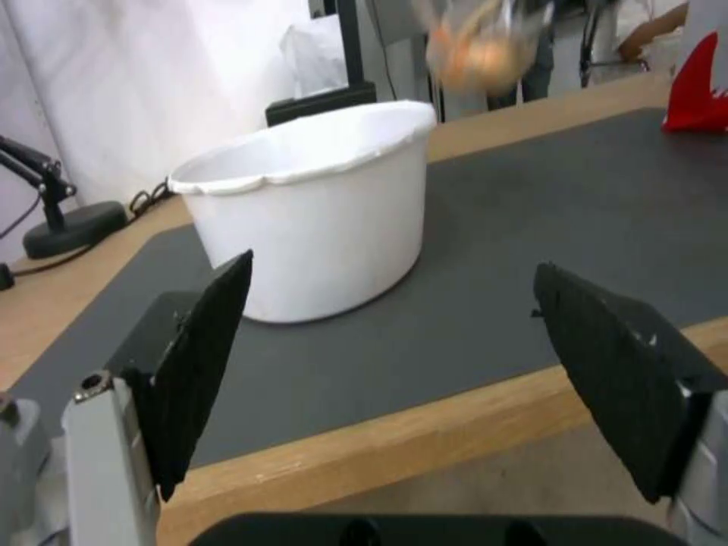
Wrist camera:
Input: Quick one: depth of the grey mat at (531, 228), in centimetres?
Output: 32.8 centimetres
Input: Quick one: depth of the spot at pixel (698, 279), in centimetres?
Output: 23.1 centimetres
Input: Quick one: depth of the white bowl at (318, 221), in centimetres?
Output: 23.6 centimetres
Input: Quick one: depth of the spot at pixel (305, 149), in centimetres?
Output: 41.9 centimetres
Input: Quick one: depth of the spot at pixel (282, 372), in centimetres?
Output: 23.9 centimetres
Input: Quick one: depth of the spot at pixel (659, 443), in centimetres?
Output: 7.6 centimetres
